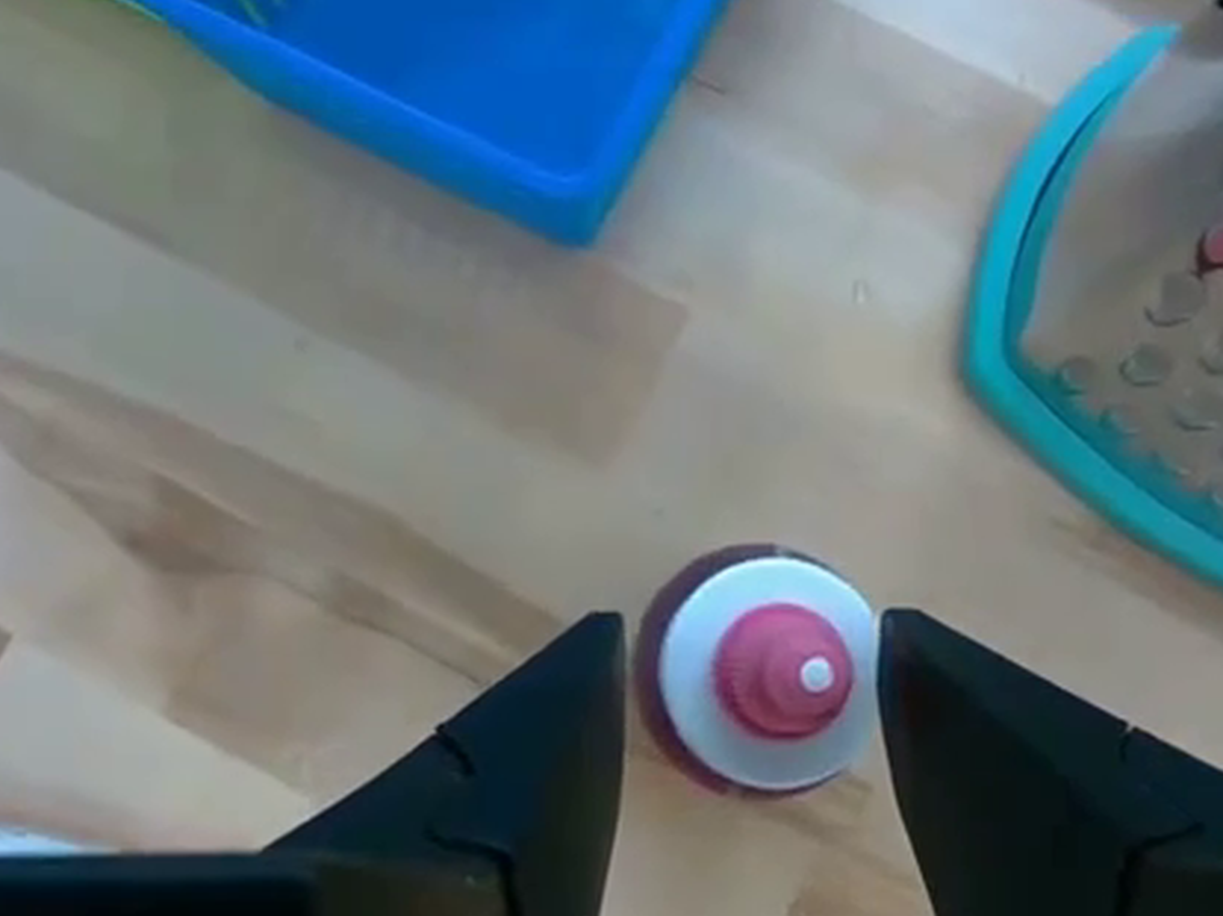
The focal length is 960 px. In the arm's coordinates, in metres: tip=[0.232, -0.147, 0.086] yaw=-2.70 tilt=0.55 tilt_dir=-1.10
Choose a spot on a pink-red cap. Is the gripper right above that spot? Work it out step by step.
Pink-red cap: pixel (758, 667)
Going straight down, the gripper lands at: (776, 665)
Error right in the picture: about -0.004 m
Error up in the picture: about -0.001 m
Picture right, in the arm's axes = (cos(yaw), sin(yaw)) = (cos(-2.70), sin(-2.70)) = (-0.904, -0.427)
Picture up, in the arm's axes = (-sin(yaw), cos(yaw)) = (0.427, -0.904)
Move = error right * picture right + error up * picture up = -0.004 * (-0.904, -0.427) + (-0.001) * (0.427, -0.904) = (0.003, 0.003) m
Target = tip + move = (0.232, -0.147) + (0.003, 0.003) = (0.235, -0.144) m
Length of the move = sqrt(0.003^2 + 0.003^2) = 0.004 m
Lined up (within 0.02 m)? 0.004 < 0.02, so yes
